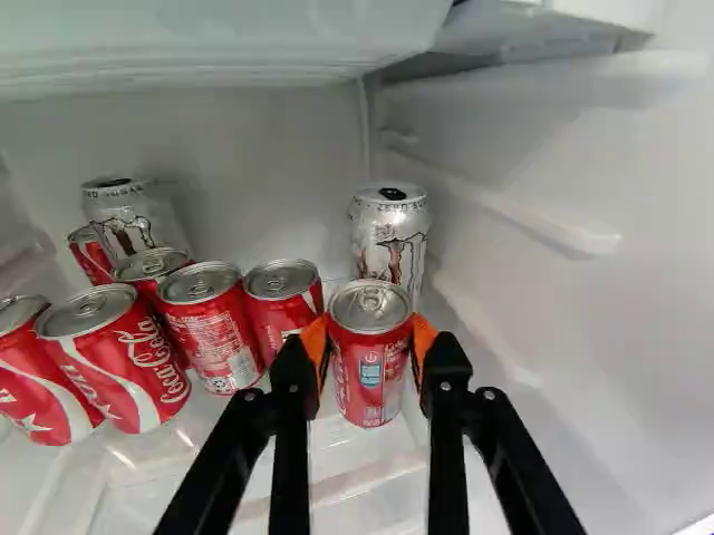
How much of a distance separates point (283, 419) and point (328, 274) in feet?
0.981

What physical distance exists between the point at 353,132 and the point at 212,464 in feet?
1.113

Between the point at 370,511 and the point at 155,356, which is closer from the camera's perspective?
the point at 155,356

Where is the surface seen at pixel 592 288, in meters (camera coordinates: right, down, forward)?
(0.097, 0.004, 0.113)

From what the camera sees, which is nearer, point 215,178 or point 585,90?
point 585,90

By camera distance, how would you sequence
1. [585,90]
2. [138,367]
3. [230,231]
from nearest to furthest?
[585,90], [138,367], [230,231]

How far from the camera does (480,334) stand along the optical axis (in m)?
0.194

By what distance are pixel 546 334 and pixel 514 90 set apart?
12.6 cm

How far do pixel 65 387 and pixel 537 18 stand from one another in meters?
0.314

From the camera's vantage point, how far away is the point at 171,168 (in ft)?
0.949

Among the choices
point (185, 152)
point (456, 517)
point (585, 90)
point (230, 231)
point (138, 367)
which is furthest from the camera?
point (230, 231)

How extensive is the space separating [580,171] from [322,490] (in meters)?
0.219

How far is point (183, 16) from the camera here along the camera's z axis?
6.2 centimetres

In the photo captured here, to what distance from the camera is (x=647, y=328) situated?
0.317 ft

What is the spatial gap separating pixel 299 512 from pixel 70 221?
15.09 inches

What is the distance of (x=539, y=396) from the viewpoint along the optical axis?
0.152 m

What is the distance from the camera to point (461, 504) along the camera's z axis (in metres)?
0.082

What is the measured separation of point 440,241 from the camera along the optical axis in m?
0.223

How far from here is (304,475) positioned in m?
0.091

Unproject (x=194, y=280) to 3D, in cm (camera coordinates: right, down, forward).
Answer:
(-12.6, 0.1, 19.2)

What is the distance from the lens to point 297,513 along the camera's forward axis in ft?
0.262

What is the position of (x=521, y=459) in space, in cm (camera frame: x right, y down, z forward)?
(5.5, 6.5, 9.4)
